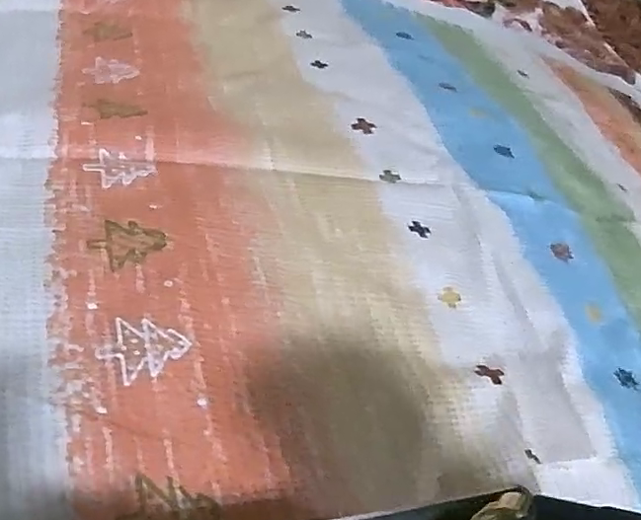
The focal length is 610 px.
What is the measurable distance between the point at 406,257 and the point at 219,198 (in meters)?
0.122

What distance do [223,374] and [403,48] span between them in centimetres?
50.3

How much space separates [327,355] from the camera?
1.005 feet

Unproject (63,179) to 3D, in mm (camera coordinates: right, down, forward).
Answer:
(-148, -53, 334)

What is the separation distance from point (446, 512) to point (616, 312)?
0.317m

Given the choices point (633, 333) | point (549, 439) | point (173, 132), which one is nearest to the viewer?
point (549, 439)

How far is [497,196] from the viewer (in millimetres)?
482

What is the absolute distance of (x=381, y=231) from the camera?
0.397m

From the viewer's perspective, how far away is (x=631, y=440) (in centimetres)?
34.2

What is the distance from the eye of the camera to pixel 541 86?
76.6cm

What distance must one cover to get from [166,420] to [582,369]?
0.271 metres

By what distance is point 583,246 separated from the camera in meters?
0.493

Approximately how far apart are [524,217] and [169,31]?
1.130 ft

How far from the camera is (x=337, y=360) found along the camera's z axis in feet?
1.004

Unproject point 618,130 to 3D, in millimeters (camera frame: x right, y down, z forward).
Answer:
(426, -206, 793)

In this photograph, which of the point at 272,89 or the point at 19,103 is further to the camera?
the point at 272,89

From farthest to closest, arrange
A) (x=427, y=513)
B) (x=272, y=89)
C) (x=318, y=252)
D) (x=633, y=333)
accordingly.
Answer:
(x=272, y=89)
(x=633, y=333)
(x=318, y=252)
(x=427, y=513)

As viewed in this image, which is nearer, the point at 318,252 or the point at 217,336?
the point at 217,336

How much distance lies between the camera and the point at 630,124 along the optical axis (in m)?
0.853

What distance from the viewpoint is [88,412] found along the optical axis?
23.6cm

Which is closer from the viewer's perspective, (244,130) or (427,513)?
(427,513)

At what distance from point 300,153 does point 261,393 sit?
0.683ft

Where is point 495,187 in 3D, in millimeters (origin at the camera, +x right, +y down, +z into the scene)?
(145, -65, 494)
